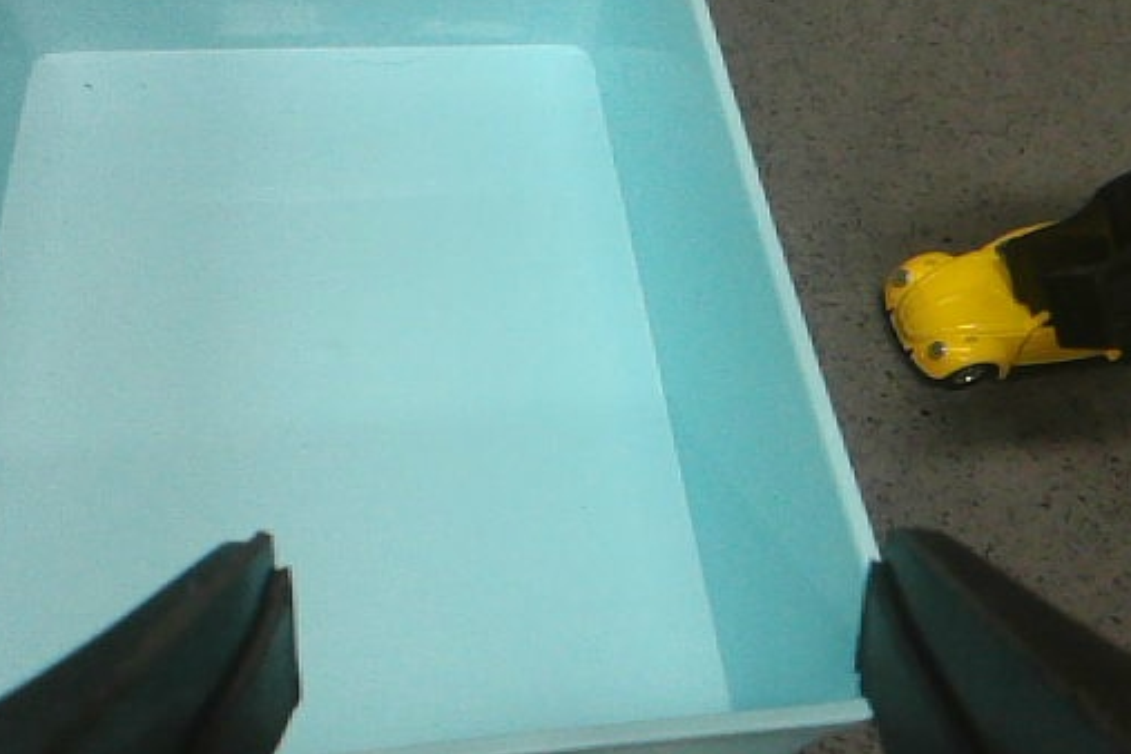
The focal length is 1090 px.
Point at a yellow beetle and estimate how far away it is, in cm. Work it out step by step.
Pixel: (962, 322)
Edges: (981, 248), (1012, 366)
Span in the image = sqrt((1012 - 981)^2 + (366 - 248)^2) = 122 px
True span: about 4.1 cm
Distance from the camera = focal length * true span / span in the image = 1090 * 4.1 / 122 = 36.6 cm
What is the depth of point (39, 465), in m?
0.323
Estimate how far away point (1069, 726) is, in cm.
7.7
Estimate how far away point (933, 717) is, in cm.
9.6
